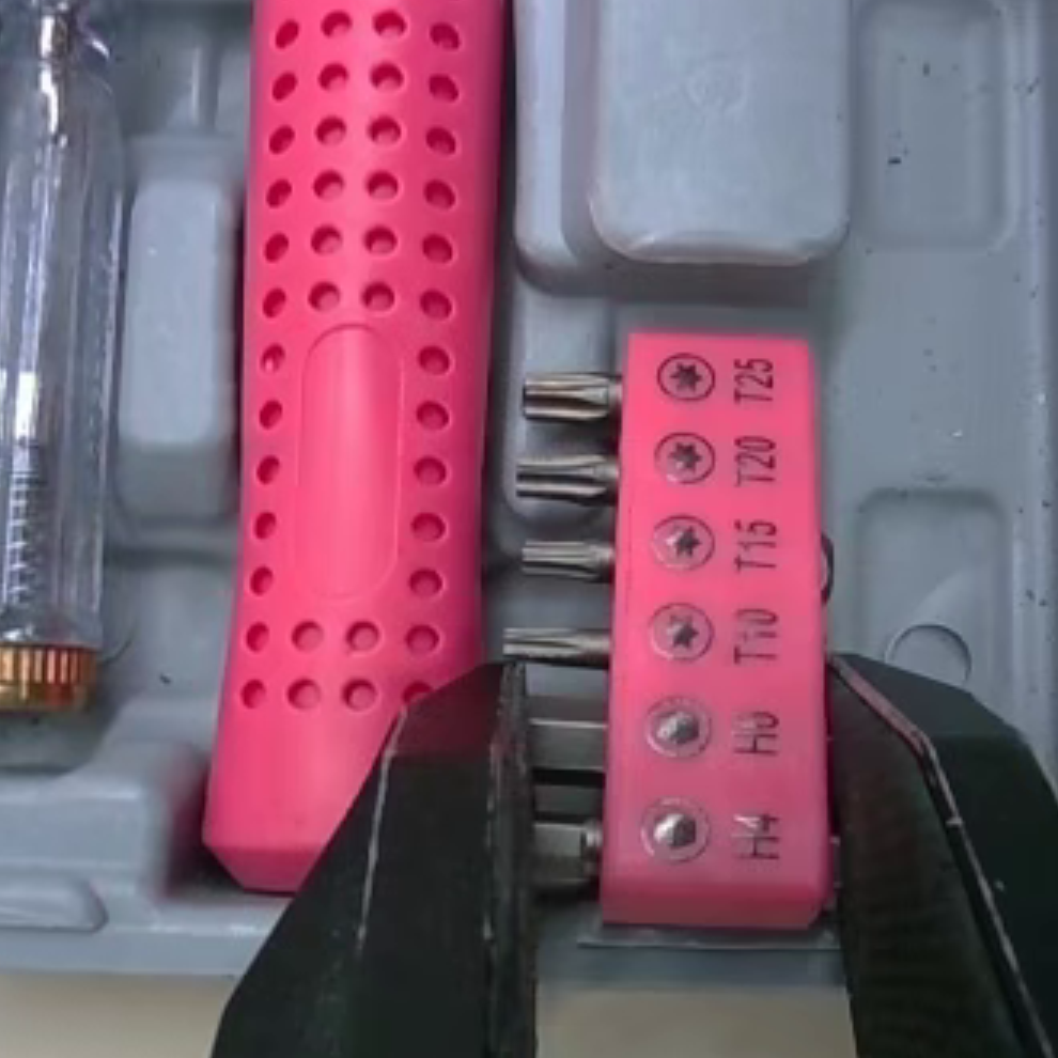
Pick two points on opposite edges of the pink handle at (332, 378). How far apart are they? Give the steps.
Actual size ≈ 2.0 cm
Edge pixels: (246, 373), (486, 388)
Size in pixels = √((486 − 246)² + (388 − 373)²) = 240 px
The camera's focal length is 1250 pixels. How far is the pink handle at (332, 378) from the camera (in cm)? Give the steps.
Distance from the camera = focal length × actual size ÷ size in pixels = 1250 × 2.0 ÷ 240 = 10.4 cm
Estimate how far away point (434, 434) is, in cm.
10.2
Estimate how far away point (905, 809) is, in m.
0.078
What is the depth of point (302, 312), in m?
0.102
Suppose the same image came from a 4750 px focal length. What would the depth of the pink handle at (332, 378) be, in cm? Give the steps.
Distance from the camera = focal length × actual size ÷ size in pixels = 4750 × 2.0 ÷ 240 = 39.6 cm
